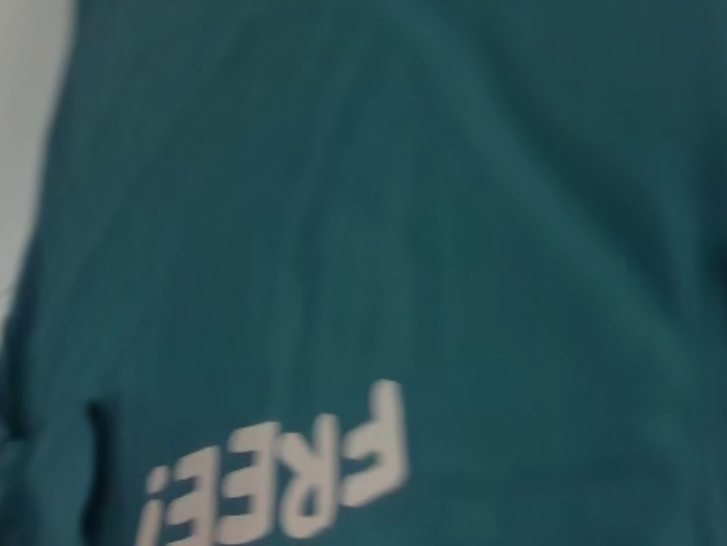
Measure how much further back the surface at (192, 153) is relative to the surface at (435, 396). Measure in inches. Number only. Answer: 8.3
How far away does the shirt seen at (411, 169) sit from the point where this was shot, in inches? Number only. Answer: 19.1
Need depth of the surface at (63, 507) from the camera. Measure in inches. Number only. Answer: 23.3
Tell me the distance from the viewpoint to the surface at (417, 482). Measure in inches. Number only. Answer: 16.3
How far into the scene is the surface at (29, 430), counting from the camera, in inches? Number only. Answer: 25.7
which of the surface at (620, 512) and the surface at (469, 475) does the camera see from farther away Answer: surface at (469, 475)
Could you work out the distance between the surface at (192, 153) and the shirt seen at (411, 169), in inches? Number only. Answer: 7.6
